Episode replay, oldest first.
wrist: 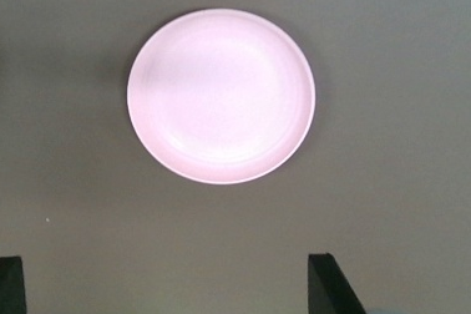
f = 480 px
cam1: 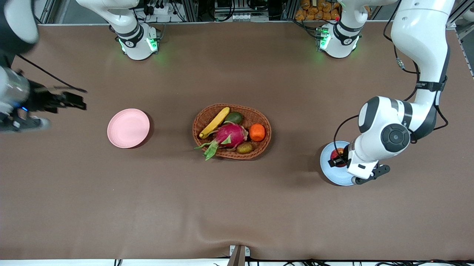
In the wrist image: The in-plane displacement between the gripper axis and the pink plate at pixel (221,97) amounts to 3.9 centimetres to the right and 0.8 centimetres up.
